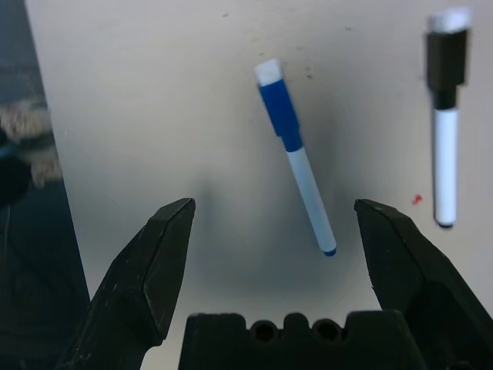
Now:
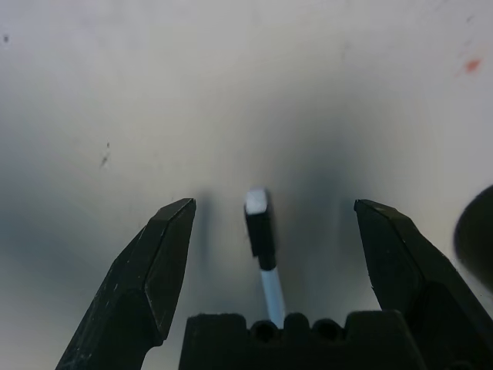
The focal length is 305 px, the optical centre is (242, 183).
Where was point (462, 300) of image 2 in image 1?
on the gripper
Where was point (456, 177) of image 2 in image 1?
out of view
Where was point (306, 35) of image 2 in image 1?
out of view
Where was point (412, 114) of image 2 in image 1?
out of view
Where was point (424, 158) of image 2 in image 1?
out of view
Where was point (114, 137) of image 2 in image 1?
out of view
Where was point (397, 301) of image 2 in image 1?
on the gripper
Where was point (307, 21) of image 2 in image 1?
out of view
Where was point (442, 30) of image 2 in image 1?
out of view
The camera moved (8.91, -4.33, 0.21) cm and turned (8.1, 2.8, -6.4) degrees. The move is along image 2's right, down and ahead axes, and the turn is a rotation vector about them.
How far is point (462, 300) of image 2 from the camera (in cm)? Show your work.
Same point in image 1: it moves with the camera, so can't triangulate
Estimated depth: about 6.9 cm
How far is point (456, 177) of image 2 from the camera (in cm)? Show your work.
Same point in image 1: out of view, so can't triangulate
Estimated depth: about 13.4 cm
